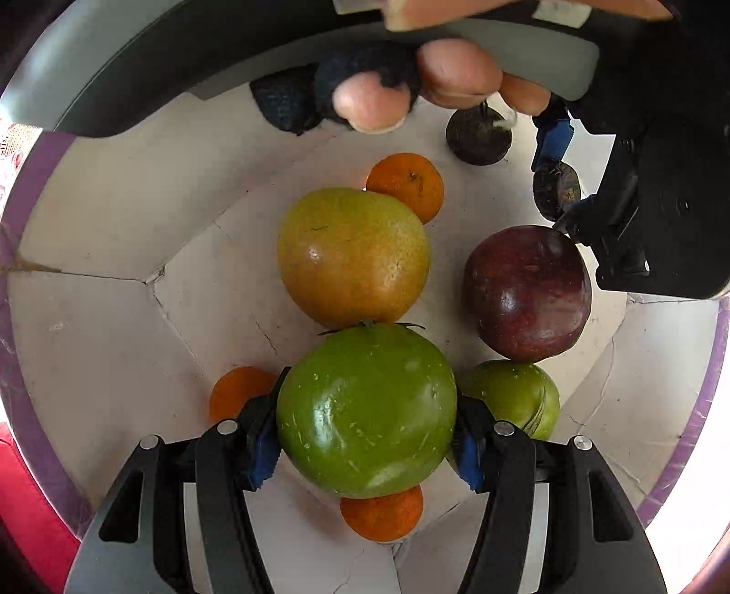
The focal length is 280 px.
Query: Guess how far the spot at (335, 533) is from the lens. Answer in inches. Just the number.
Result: 5.0
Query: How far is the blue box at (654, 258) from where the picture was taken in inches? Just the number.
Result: No blue box in view.
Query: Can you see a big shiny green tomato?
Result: Yep.
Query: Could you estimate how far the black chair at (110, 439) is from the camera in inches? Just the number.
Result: No black chair in this image.
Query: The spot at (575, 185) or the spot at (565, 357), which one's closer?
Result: spot at (575, 185)
